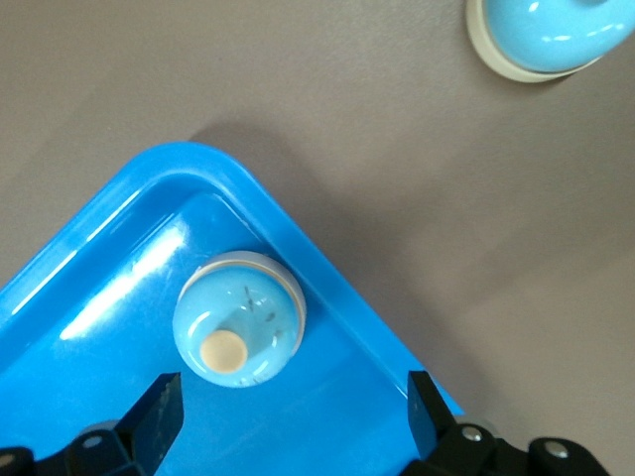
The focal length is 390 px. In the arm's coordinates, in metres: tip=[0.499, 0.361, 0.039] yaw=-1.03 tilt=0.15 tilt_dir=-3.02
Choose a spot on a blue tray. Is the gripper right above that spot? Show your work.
Blue tray: at (86, 309)
Going straight down, the gripper lands at: (303, 333)
Gap right in the picture ≈ -0.114 m
Gap up in the picture ≈ 0.014 m
Picture right, in the arm's axes = (cos(yaw), sin(yaw)) = (cos(-1.03), sin(-1.03)) = (0.515, -0.857)
Picture up, in the arm's axes = (-sin(yaw), cos(yaw)) = (0.857, 0.515)
Move = gap right × picture right + gap up × picture up = -0.114 × (0.515, -0.857) + 0.014 × (0.857, 0.515) = (-0.047, 0.105) m
Target = tip + move = (0.499, 0.361) + (-0.047, 0.105) = (0.452, 0.466) m
Length of the move = √((-0.047)² + 0.105²) = 0.115 m
Lined up (within 0.02 m)? 0.115 ≥ 0.02, so no
